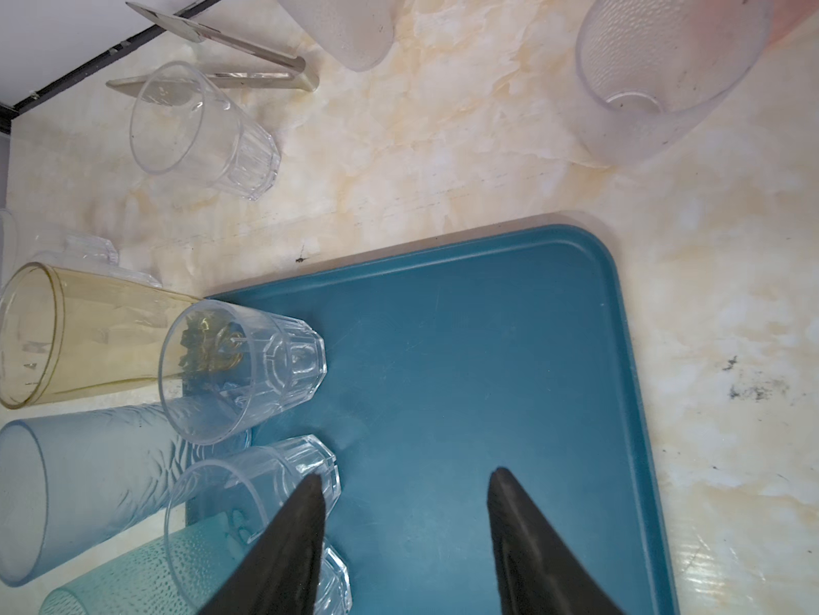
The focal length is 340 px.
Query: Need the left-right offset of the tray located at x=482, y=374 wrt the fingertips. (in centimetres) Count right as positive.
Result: 5.2
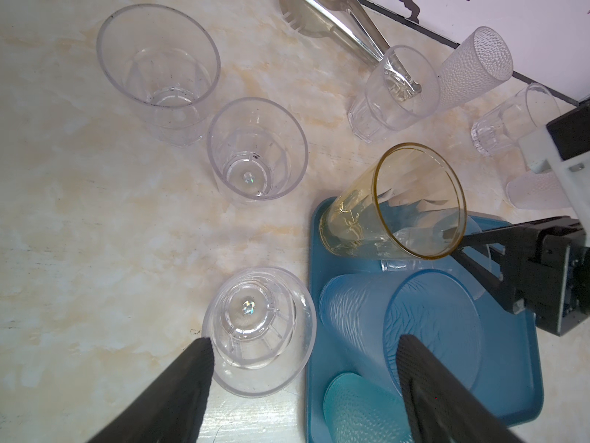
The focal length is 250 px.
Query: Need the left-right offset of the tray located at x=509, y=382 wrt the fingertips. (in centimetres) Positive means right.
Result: 30.0
